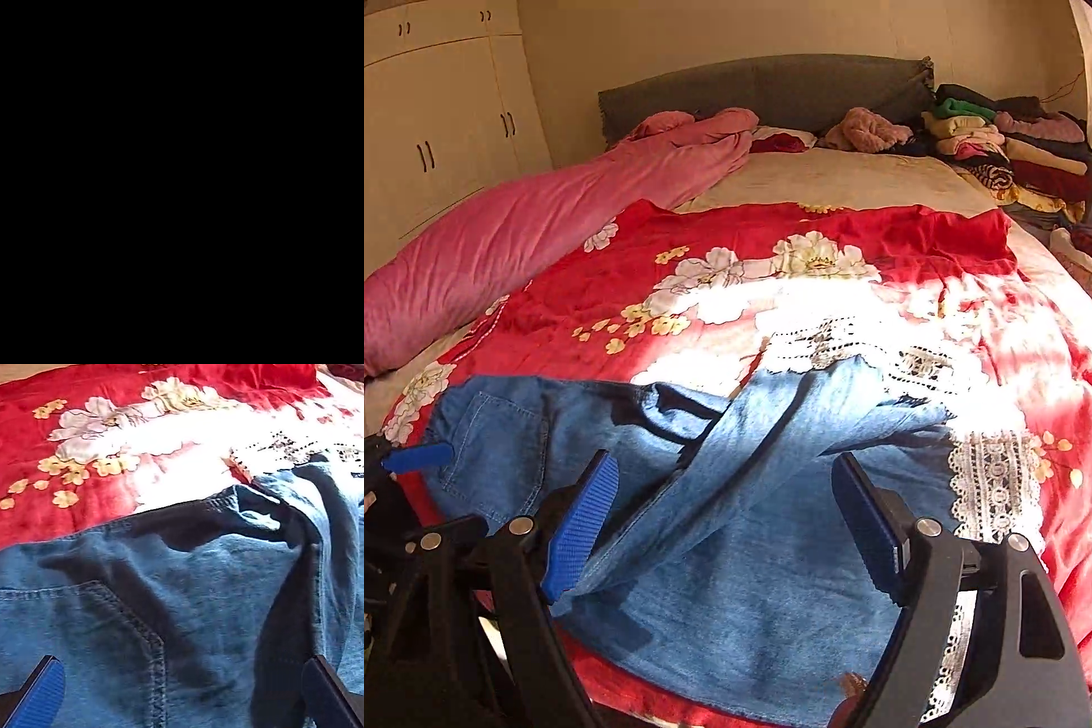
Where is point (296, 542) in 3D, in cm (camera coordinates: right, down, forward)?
(7.7, -0.3, 22.6)

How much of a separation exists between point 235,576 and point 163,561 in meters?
0.046

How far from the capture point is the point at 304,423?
47.9cm

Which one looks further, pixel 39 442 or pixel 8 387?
pixel 8 387

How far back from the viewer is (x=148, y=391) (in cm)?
47.6

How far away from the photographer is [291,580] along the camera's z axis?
0.206 metres

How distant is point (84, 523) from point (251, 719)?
18.8cm

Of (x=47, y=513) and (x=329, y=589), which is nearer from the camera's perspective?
(x=329, y=589)

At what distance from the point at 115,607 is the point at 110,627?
1.2cm

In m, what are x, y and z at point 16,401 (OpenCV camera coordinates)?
(-0.244, -0.219, 0.448)

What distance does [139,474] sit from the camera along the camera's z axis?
1.035ft

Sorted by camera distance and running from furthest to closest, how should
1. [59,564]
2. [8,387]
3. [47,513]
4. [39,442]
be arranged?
[8,387] > [39,442] > [47,513] > [59,564]

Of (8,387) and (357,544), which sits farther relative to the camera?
(8,387)

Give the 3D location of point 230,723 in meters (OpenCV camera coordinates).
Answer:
(0.025, 0.091, 0.162)

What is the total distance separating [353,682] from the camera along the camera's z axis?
0.604 ft

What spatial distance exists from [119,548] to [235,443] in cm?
21.9

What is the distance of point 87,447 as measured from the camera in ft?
1.143

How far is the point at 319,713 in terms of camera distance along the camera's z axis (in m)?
0.091

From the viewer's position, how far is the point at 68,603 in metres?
0.191

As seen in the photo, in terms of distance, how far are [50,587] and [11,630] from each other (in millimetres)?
38

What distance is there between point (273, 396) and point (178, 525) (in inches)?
16.61

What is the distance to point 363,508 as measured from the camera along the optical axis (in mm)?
310

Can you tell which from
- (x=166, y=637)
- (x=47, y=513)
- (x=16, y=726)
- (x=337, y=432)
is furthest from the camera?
(x=337, y=432)
